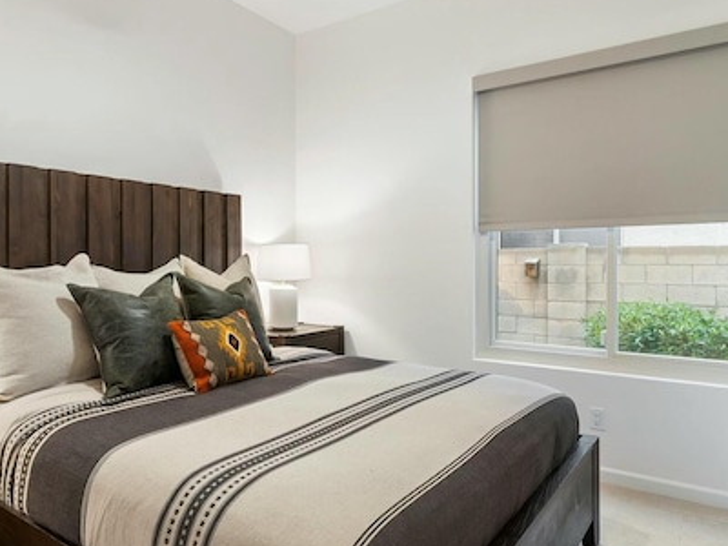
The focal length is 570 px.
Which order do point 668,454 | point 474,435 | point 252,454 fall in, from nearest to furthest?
point 252,454 → point 474,435 → point 668,454

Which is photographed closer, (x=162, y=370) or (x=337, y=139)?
(x=162, y=370)

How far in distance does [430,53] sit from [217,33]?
1367mm

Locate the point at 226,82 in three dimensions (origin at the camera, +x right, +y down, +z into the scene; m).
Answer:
(-0.91, -1.25, 3.62)

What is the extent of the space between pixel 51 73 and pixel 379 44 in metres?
2.15

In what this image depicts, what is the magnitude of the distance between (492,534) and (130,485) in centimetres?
90

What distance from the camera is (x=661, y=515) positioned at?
2.85m

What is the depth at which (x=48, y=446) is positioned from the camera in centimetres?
150

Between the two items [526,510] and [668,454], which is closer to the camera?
[526,510]

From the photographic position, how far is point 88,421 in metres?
1.63

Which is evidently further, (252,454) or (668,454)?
(668,454)

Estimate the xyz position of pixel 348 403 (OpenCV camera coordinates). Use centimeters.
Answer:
(-6, 44, 195)

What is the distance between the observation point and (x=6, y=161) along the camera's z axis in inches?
94.0

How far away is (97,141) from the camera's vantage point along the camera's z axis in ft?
9.19

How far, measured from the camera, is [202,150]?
346 centimetres

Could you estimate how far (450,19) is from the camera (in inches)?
143

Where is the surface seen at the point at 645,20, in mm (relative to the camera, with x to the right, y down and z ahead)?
(1392, -1278, 3108)

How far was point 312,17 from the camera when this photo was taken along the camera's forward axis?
3.95 meters

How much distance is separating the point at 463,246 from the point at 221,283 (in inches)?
60.4

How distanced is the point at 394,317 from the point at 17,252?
2313mm

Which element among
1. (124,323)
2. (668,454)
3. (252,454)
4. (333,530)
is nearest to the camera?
(333,530)

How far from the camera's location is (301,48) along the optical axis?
4229mm

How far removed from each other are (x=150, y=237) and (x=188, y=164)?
61 centimetres
